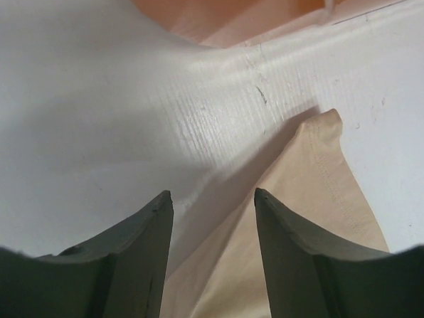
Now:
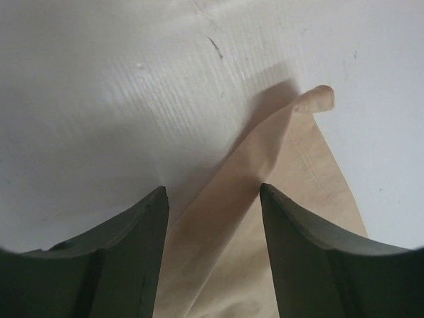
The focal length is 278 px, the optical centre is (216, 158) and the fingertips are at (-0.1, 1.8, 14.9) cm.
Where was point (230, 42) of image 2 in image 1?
[273, 90]
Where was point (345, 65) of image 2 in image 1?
[373, 109]
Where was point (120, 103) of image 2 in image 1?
[185, 134]
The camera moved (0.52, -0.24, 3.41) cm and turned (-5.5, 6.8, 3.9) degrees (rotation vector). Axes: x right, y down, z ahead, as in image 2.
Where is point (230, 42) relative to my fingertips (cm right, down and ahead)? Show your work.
Same point in image 1: (273, 90)
Lens distortion: small
Without the rotation = (273, 90) rotated by (5.5, -6.8, -3.9) degrees = (235, 60)
Shift in y = 60 - 42 = 18 px
Pixels from centre = 60 - 158 = -98 px
Depth = (focal length × move down - pixels from centre × move ahead) / shift = (278 × (-0.24) - (-98) × 3.41) / 18 = (-66.72 - (-334.18)) / 18 = 267.46 / 18 = 14.9 cm
Right of the camera = (x - centre x) × depth / focal length = (230 - 216) × 14.9 / 278 = 0.8 cm
Down from the camera = (y - centre y) × depth / focal length = (42 - 158) × 14.9 / 278 = -6.2 cm
Offset = (right, down, depth) - fingertips = (0.8, -6.2, 14.9) - (-0.1, 1.8, 14.9) = (0.9, -8.0, 0.0) cm
Would the fingertips close on that exact spot? no
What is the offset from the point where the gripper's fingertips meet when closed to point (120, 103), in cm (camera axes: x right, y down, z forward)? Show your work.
Same point in image 1: (185, 134)
Lens distortion: small
Without the rotation = (185, 134) rotated by (5.5, -6.8, -3.9) degrees = (148, 109)
Shift in x = 148 - 120 = 28 px
Pixels from centre = 148 - 216 = -68 px
Depth = (focal length × move right - pixels from centre × move ahead) / shift = (278 × 0.52 - (-68) × 3.41) / 28 = (144.56 - (-231.88)) / 28 = 376.44 / 28 = 13.4 cm
Right of the camera = (x - centre x) × depth / focal length = (120 - 216) × 13.4 / 278 = -4.6 cm
Down from the camera = (y - centre y) × depth / focal length = (103 - 158) × 13.4 / 278 = -2.7 cm
Offset = (right, down, depth) - fingertips = (-4.6, -2.7, 13.4) - (-0.1, 1.8, 14.9) = (-4.5, -4.5, -1.5) cm
Would the fingertips close on that exact spot? no
